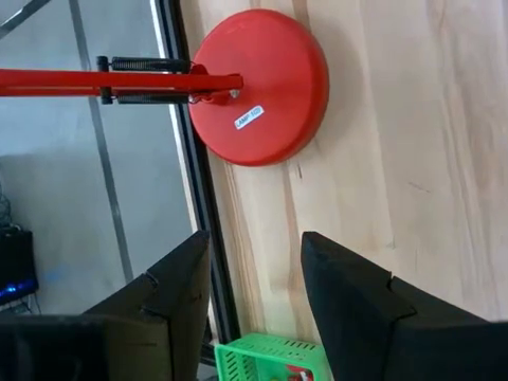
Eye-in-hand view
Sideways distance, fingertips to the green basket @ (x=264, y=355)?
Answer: Just about 0.022 meters to the right.
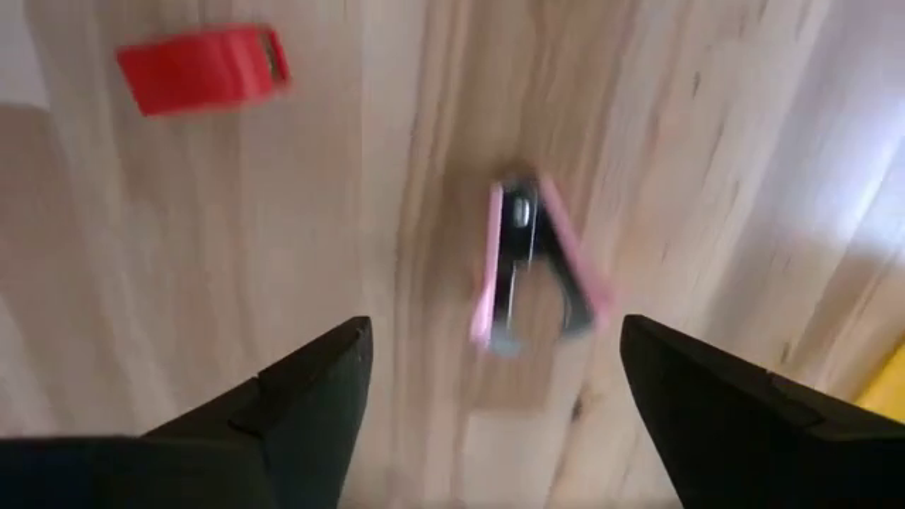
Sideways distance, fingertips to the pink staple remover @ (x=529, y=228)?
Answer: Just about 0.012 meters to the right.
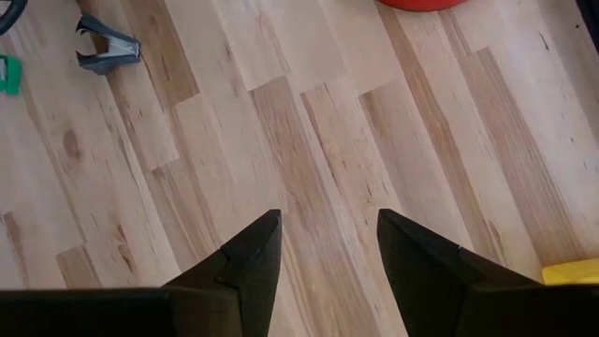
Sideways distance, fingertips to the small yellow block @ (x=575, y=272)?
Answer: Just about 0.199 meters to the right.
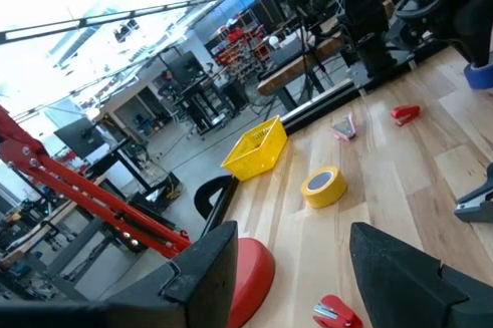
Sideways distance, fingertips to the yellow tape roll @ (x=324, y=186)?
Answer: Just about 0.059 meters to the right.
